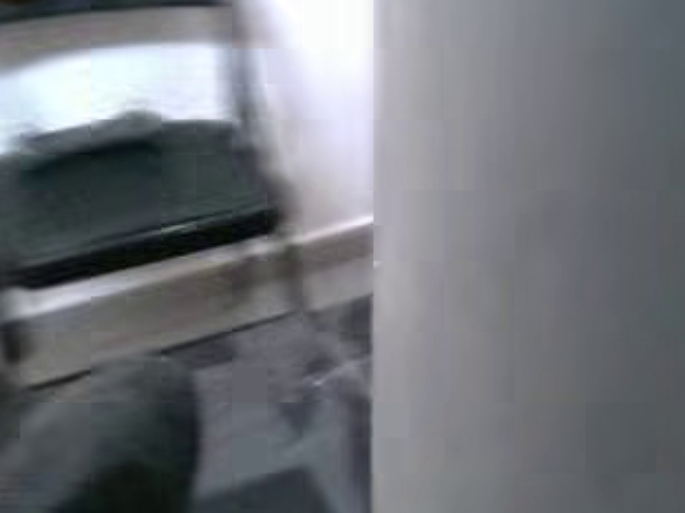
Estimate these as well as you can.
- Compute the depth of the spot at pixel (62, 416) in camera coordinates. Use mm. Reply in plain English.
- The spot at pixel (62, 416) has a depth from the camera of 79 mm.
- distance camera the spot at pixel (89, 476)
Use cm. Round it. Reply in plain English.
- The distance from the camera to the spot at pixel (89, 476) is 7 cm.
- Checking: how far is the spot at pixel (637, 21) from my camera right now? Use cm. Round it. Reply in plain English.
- The distance between the lens and the spot at pixel (637, 21) is 4 cm.
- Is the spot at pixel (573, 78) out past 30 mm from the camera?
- Yes
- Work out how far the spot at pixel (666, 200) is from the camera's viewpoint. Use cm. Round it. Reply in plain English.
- The spot at pixel (666, 200) appears at a camera distance of 4 cm.
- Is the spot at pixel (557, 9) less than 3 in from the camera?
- Yes
